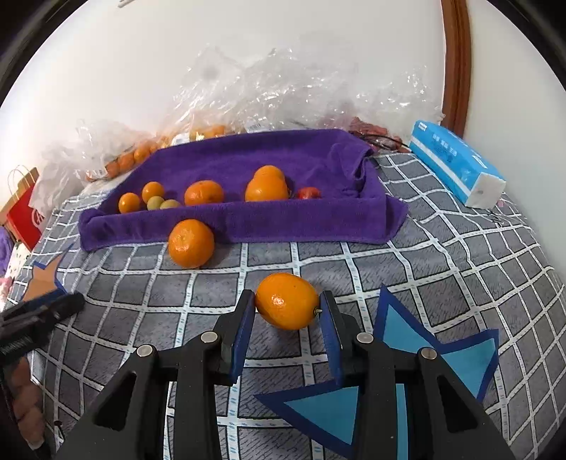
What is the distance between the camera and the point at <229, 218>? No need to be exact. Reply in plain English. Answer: The point at <229, 218> appears at a camera distance of 18 cm.
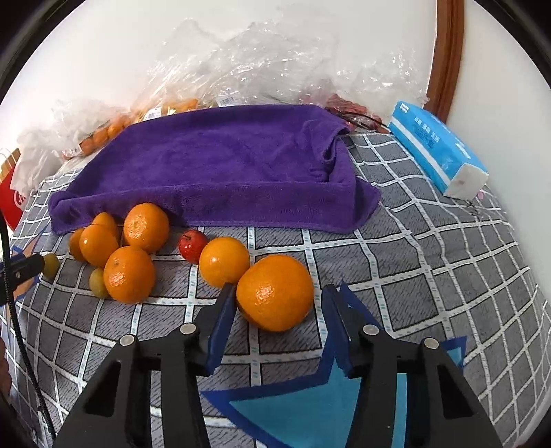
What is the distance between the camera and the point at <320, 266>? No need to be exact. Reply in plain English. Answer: The point at <320, 266> appears at a camera distance of 14 cm.
